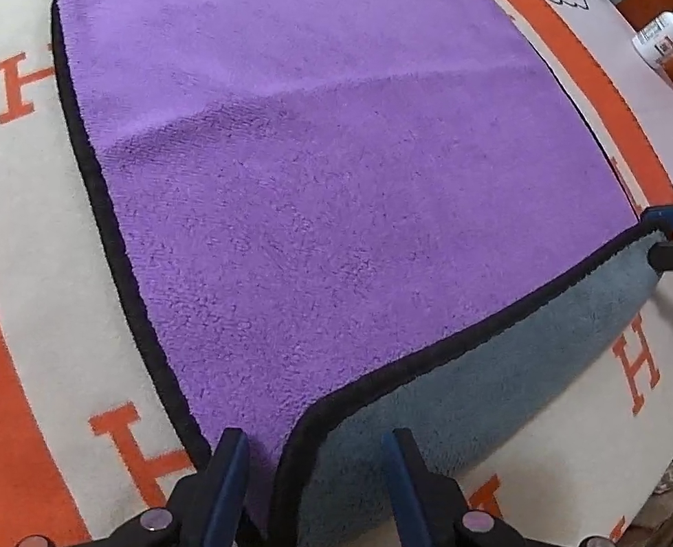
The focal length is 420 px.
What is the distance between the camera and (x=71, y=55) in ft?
0.460

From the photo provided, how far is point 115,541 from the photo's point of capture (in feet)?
0.191

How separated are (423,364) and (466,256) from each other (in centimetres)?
5.5

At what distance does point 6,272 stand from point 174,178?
0.228ft

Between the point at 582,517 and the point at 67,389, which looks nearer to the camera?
the point at 67,389

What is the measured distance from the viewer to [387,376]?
0.435ft

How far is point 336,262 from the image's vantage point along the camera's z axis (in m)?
0.149

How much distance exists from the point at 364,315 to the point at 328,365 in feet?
0.072

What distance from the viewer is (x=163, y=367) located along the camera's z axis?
120 millimetres

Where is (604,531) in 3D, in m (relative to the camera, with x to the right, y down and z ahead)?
(0.147, 0.129, 0.160)

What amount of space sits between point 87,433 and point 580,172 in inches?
10.89

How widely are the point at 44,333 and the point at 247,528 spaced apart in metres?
0.090

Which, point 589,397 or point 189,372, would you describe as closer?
point 189,372

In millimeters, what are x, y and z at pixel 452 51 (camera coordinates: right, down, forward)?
(67, -130, 215)

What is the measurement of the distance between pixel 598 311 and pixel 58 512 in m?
0.238

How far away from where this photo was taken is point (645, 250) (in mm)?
201

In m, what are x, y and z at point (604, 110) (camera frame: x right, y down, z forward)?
(0.215, -0.139, 0.275)

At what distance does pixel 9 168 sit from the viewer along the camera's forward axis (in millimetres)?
125

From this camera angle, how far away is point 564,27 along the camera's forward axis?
30.9 centimetres

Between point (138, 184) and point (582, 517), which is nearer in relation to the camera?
point (138, 184)

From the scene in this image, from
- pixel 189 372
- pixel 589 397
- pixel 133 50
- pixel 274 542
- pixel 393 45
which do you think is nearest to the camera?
pixel 274 542

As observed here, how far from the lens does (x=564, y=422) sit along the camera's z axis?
0.168 metres

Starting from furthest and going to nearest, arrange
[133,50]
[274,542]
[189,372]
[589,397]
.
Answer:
[589,397] > [133,50] > [189,372] > [274,542]
